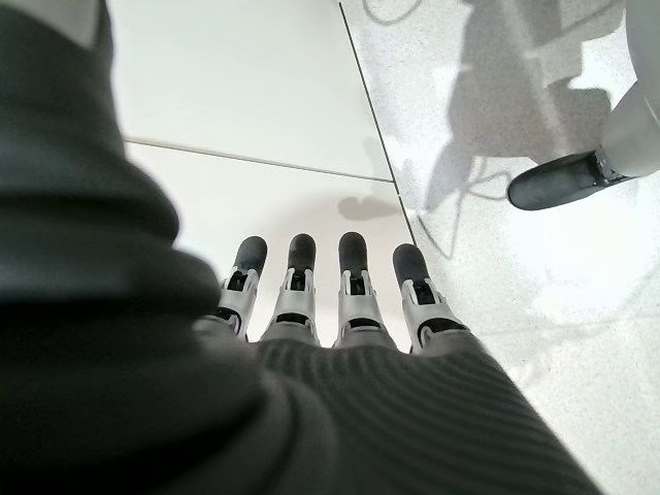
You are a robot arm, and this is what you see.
From where the picture was taken, the surface at (241, 196) is about 218 mm away.
The z-distance from the camera to the surface at (505, 101) is 454 mm.
The distance from the camera to the surface at (517, 46) is 438 mm.
The Euclidean distance from the surface at (505, 101) to the surface at (574, 285) measures 286 mm.
Along the depth axis, the surface at (492, 332) lies beyond the surface at (546, 96) by 71 mm.
